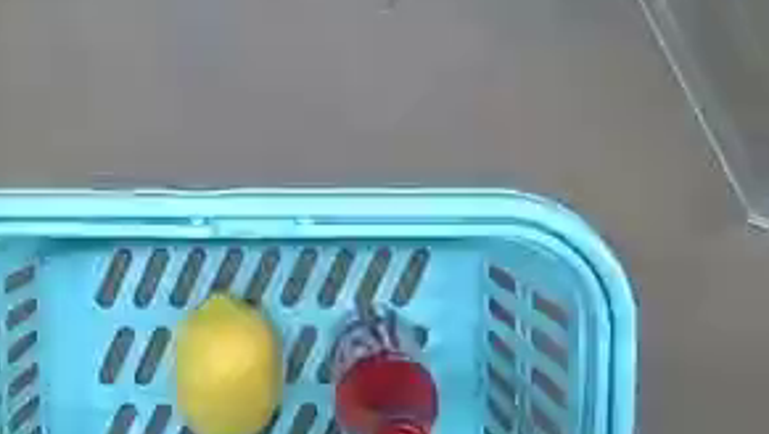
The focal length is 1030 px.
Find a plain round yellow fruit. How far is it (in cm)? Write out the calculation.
Pixel: (228, 374)
Endpoints: (175, 371), (281, 371)
Apparent size = 281 - 175 = 106 px
Real size: about 5.8 cm
Depth = focal length * real size / apparent size = 1030 * 5.8 / 106 = 56.4 cm
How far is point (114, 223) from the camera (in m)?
0.424
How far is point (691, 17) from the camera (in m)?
0.581
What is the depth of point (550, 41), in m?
0.585
